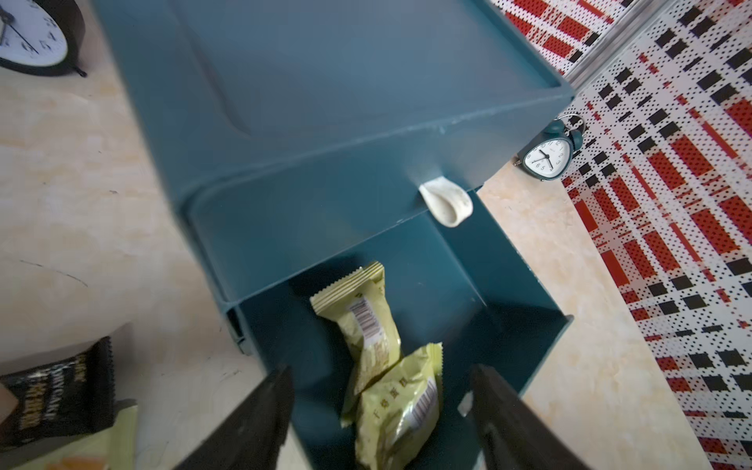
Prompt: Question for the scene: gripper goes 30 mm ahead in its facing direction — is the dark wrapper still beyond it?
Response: yes

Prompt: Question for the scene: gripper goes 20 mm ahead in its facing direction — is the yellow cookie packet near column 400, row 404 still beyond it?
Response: yes

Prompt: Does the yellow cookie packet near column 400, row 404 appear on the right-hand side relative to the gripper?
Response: yes

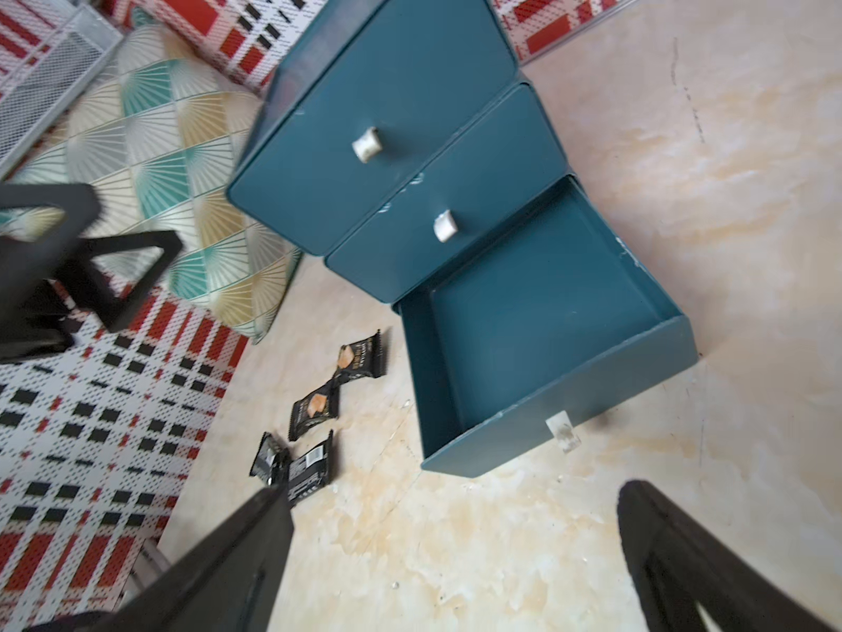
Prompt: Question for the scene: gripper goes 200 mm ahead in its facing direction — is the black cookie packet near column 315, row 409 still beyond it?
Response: yes

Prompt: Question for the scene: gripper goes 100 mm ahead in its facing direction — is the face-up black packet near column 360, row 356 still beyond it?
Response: yes

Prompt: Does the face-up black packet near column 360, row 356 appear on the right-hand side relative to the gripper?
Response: no

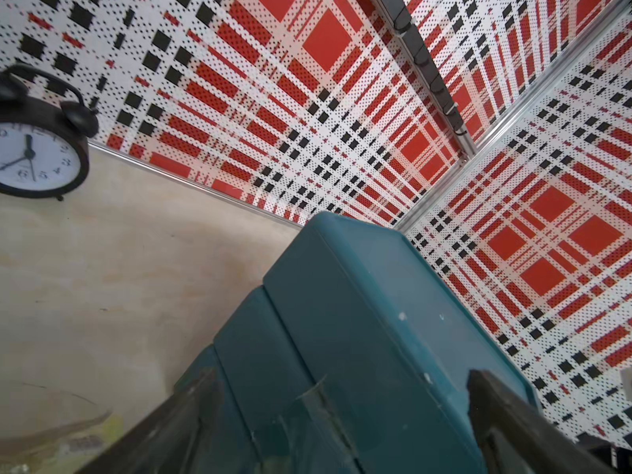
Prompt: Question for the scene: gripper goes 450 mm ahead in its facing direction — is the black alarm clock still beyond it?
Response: no

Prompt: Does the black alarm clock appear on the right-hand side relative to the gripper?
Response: no

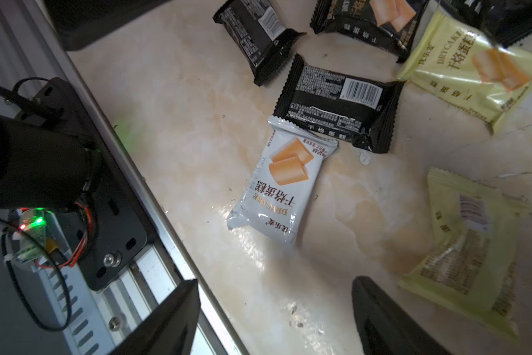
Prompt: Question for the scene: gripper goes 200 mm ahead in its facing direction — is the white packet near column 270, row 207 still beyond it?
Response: no

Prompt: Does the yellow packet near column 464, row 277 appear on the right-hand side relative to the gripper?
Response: yes

